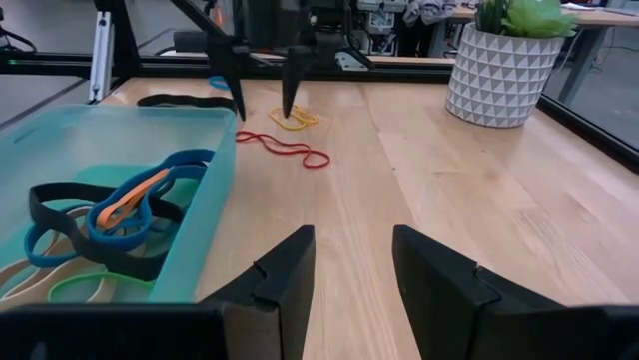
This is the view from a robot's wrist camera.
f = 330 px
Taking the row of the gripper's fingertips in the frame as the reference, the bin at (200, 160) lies above it.
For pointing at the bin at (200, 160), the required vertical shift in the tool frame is down.
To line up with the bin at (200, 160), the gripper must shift left.
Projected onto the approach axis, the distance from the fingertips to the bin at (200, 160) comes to 214 mm.
